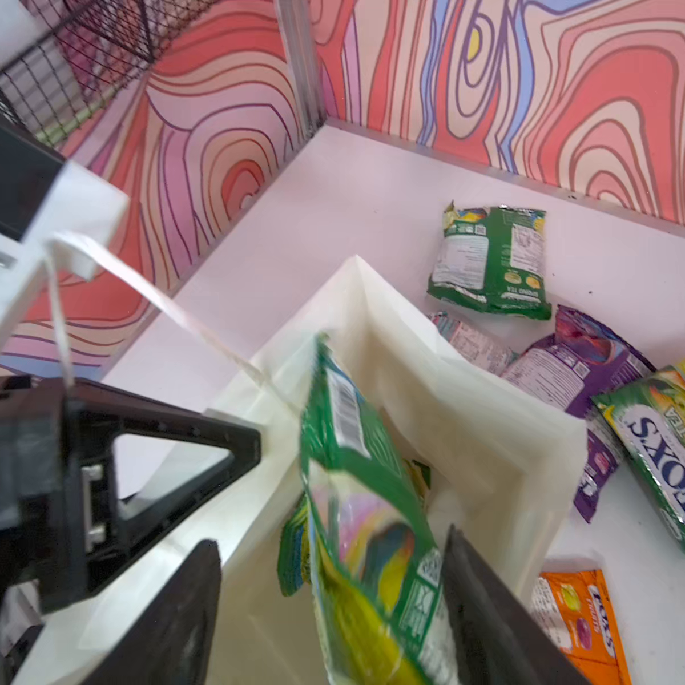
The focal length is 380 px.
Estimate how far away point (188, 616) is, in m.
0.07
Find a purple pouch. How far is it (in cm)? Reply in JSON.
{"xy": [580, 362], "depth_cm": 36.0}
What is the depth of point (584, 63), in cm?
42.9
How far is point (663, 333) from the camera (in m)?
0.41
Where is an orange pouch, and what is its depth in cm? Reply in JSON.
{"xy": [572, 615], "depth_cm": 29.3}
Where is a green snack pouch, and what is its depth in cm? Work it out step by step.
Position in the image: (489, 269)
Edge pixels: (441, 251), (543, 265)
Size in the image = sqrt((543 - 441)^2 + (265 - 251)^2) = 103 px
Real size: about 11.8 cm
Distance from the camera = focal length * real size / size in the image = 380 * 11.8 / 103 = 43.5 cm
